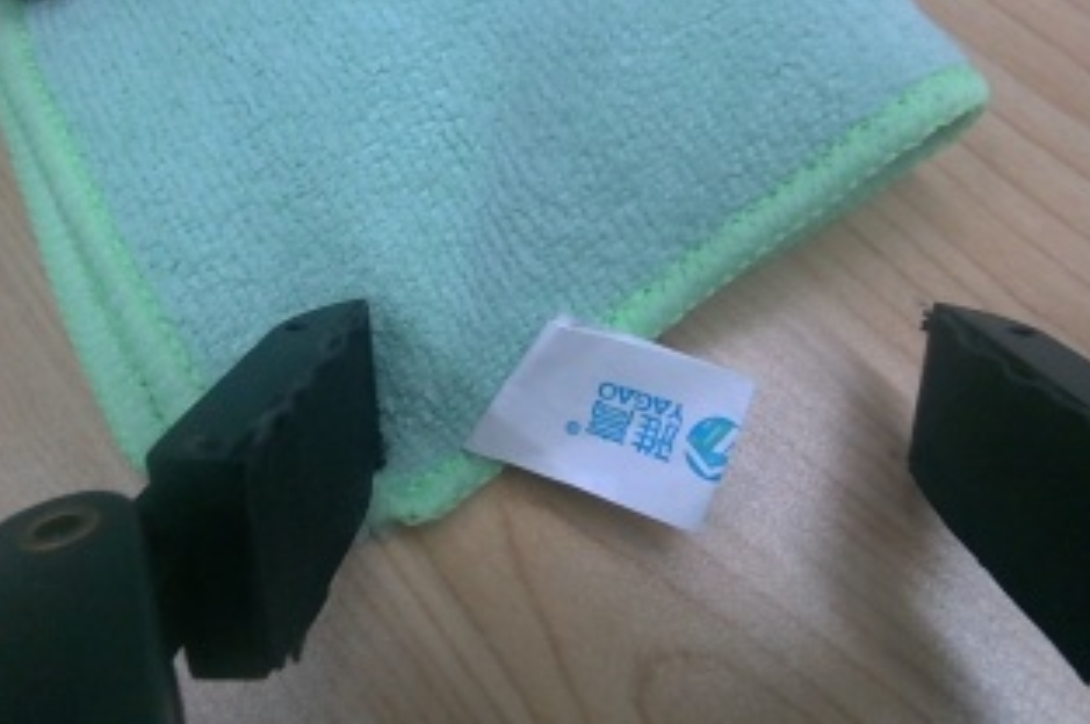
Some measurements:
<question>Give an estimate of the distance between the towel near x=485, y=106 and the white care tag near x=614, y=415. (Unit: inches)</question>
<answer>1.7 inches</answer>
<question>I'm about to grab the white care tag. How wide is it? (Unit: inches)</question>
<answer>1.1 inches</answer>
